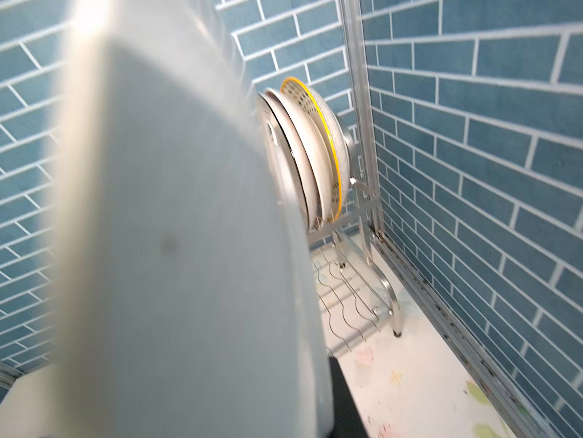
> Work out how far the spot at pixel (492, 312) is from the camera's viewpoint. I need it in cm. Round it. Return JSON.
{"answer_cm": 39}
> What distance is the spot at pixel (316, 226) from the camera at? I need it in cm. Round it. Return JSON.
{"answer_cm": 37}
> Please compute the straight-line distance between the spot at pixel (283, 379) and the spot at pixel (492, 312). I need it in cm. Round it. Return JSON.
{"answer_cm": 48}
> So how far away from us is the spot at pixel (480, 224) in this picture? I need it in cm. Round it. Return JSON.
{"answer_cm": 36}
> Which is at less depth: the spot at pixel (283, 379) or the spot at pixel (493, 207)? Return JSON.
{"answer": "spot at pixel (283, 379)"}
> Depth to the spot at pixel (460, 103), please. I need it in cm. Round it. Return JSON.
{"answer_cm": 33}
